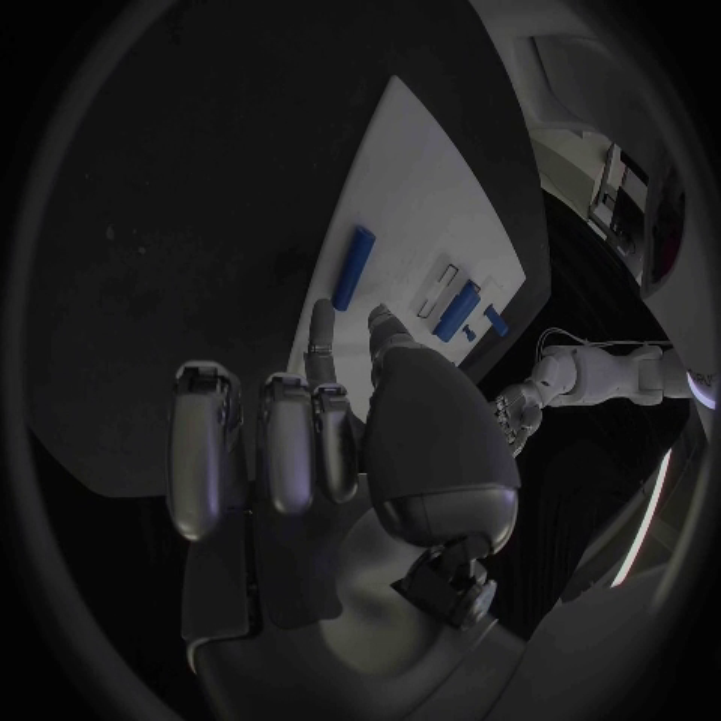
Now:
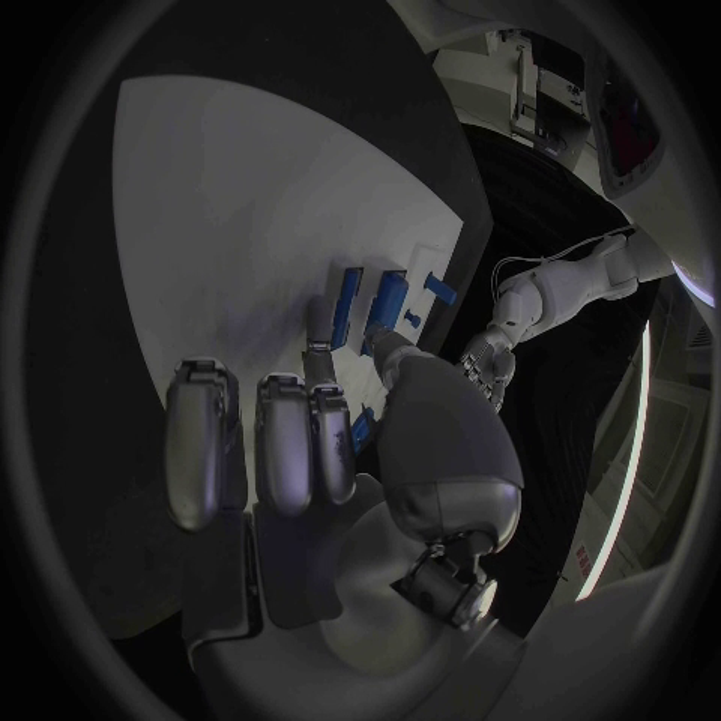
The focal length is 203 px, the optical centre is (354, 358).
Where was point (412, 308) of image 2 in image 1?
[470, 325]
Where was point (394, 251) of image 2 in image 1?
[475, 271]
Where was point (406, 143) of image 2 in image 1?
[503, 197]
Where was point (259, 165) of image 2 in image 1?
[429, 170]
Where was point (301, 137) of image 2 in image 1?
[452, 166]
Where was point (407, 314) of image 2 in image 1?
[466, 328]
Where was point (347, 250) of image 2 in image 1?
[450, 251]
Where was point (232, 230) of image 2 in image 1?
[403, 196]
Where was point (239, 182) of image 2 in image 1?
[417, 172]
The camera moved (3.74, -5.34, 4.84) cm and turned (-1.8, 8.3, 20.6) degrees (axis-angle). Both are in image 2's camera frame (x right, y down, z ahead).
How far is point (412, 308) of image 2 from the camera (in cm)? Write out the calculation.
In image 1: (470, 325)
Lens distortion: too large to triangulate
Depth ~ 28.5 cm
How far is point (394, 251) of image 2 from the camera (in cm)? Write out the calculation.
In image 1: (475, 271)
Lens distortion: too large to triangulate
Depth ~ 18.3 cm
